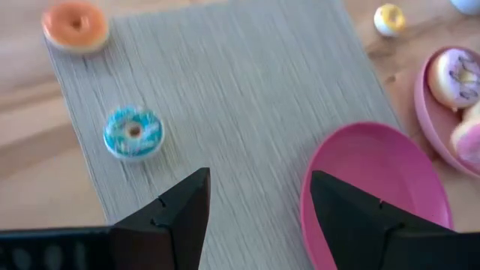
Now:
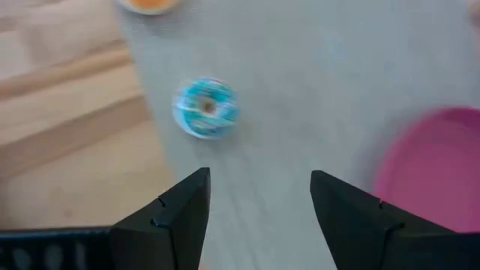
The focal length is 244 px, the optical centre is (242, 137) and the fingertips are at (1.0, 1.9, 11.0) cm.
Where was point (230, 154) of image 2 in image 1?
[158, 173]
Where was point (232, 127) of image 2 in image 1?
[158, 147]
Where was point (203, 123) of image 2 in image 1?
[129, 145]
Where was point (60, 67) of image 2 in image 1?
out of view
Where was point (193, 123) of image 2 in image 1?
[119, 146]
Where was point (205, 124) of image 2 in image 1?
[131, 146]
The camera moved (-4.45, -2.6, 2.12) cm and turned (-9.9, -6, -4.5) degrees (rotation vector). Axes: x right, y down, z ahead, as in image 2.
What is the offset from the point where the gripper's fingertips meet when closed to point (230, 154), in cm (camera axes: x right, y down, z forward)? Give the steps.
Match in image 1: (158, 173)
Lens distortion: small
Without the rotation = (158, 173) rotated by (9.9, 6, 4.5) degrees = (185, 125)
Parallax in x = 185 - 230 = -45 px
Pixels from centre = 185 - 242 = -57 px
Depth = (focal length * move right - pixels from centre * move ahead) / parallax = (244 * (-4.45) - (-57) * 2.12) / (-45) = (-1085.8 - (-120.84)) / (-45) = -964.96 / (-45) = 21.4 cm
Right of the camera = (x - centre x) * depth / focal length = (230 - 242) * 21.4 / 244 = -1.1 cm
Down from the camera = (y - centre y) * depth / focal length = (154 - 137) * 21.4 / 244 = 1.5 cm
From the fingertips = (right, down, depth) - fingertips = (-1.1, 1.5, 21.4) - (1.0, 1.9, 11.0) = (-2.1, -0.4, 10.4) cm
Between the fingers? no
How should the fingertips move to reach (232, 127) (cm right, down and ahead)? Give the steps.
Match in image 1: (158, 147)
Lens distortion: small
Without the rotation = (158, 147) rotated by (9.9, 6, 4.5) degrees = (186, 99)
Parallax in x = 186 - 232 = -46 px
Pixels from centre = 186 - 242 = -56 px
Depth = (focal length * move right - pixels from centre * move ahead) / parallax = (244 * (-4.45) - (-56) * 2.12) / (-46) = (-1085.8 - (-118.72)) / (-46) = -967.08 / (-46) = 21.0 cm
Right of the camera = (x - centre x) * depth / focal length = (232 - 242) * 21.0 / 244 = -0.9 cm
Down from the camera = (y - centre y) * depth / focal length = (127 - 137) * 21.0 / 244 = -0.9 cm
From the fingertips = (right, down, depth) - fingertips = (-0.9, -0.9, 21.0) - (1.0, 1.9, 11.0) = (-1.9, -2.8, 10.0) cm
Between the fingers? no
